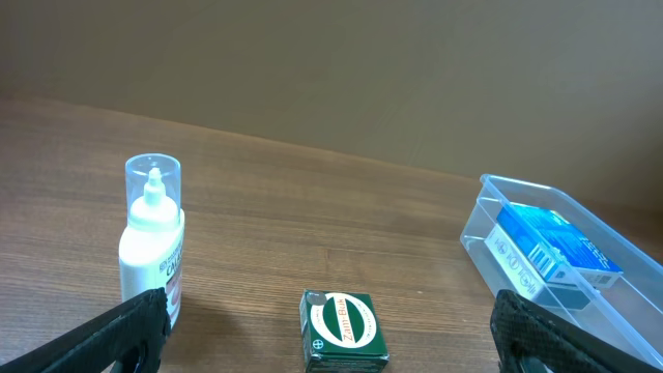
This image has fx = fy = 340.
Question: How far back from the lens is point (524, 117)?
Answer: 627 mm

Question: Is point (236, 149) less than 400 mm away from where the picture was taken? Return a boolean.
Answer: False

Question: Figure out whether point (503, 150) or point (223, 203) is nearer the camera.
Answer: Point (223, 203)

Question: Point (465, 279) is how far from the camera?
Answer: 402 mm

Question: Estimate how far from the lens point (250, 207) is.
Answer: 421 mm

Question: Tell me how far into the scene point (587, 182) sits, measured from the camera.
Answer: 718 mm

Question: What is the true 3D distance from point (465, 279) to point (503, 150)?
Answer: 363 mm

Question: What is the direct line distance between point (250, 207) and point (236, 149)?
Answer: 159 mm

